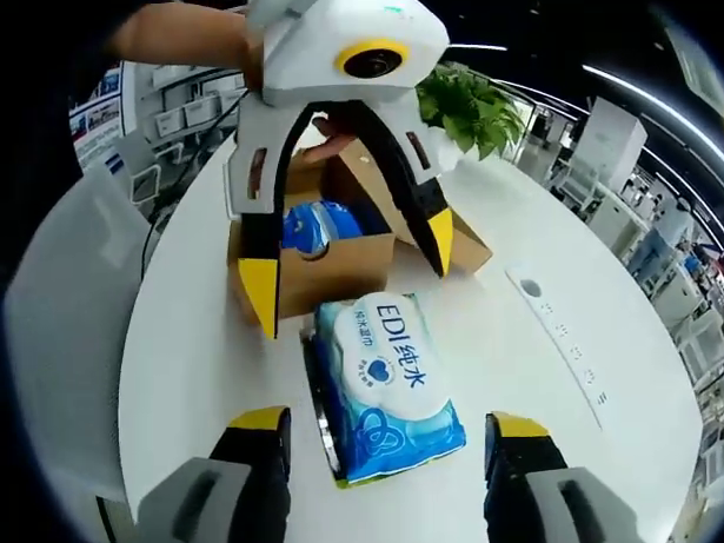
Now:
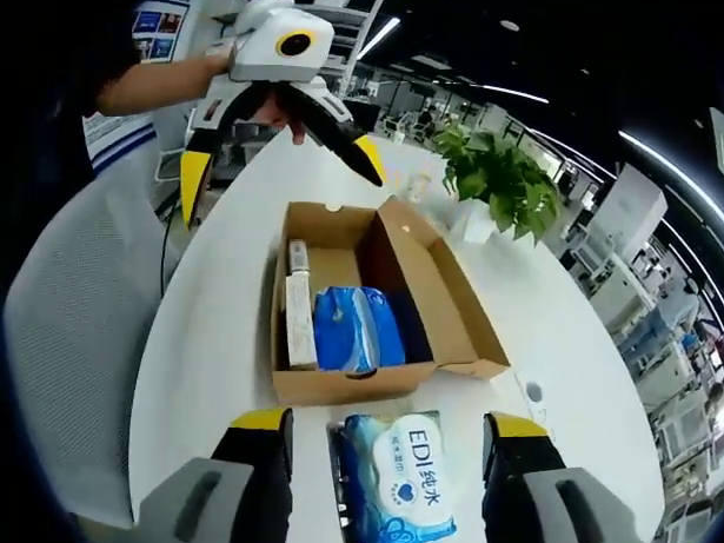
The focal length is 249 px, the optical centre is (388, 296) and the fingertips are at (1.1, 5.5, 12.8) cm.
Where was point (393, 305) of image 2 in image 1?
[353, 210]
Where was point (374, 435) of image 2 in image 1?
[336, 312]
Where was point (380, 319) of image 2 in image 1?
[340, 220]
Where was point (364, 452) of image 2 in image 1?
[328, 336]
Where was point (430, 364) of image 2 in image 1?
[389, 236]
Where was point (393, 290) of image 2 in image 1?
[354, 201]
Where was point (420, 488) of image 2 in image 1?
[397, 365]
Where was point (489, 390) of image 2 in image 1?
[474, 283]
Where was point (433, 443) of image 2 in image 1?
[409, 319]
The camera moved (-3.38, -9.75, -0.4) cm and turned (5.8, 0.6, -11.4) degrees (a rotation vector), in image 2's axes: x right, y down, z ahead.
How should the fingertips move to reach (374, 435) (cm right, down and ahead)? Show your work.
Match in image 1: (336, 312)
Lens distortion: too large to triangulate
Depth ≈ 19.3 cm
Right of the camera ≈ -1.2 cm
Down from the camera ≈ 12.0 cm
Offset = (right, down, depth) − fingertips = (-1.2, 12.0, 19.3) − (1.1, 5.5, 12.8) = (-2.3, 6.5, 6.5) cm
Between the fingers? no
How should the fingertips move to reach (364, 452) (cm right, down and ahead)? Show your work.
Match in image 1: (328, 336)
Lens distortion: too large to triangulate
Depth ≈ 18.4 cm
Right of the camera ≈ -2.1 cm
Down from the camera ≈ 13.4 cm
Offset = (right, down, depth) − fingertips = (-2.1, 13.4, 18.4) − (1.1, 5.5, 12.8) = (-3.2, 7.9, 5.6) cm
Between the fingers? no
